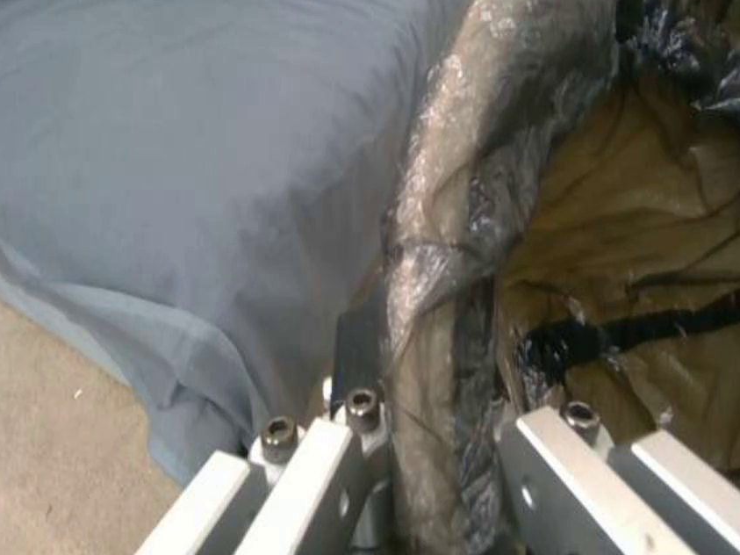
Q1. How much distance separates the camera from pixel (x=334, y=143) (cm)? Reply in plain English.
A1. The distance from the camera to pixel (x=334, y=143) comes out to 38.1 centimetres.

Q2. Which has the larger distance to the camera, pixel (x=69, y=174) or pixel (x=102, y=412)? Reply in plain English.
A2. Of pixel (x=69, y=174) and pixel (x=102, y=412), the more distant from the viewpoint is pixel (x=102, y=412).

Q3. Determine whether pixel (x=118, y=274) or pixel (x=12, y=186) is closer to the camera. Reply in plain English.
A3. Of pixel (x=12, y=186) and pixel (x=118, y=274), the one nearer the lens is pixel (x=118, y=274).

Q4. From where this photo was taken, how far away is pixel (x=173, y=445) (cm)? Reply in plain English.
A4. Measured from the camera, pixel (x=173, y=445) is 25.7 centimetres away.

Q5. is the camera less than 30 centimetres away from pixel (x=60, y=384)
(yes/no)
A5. No.

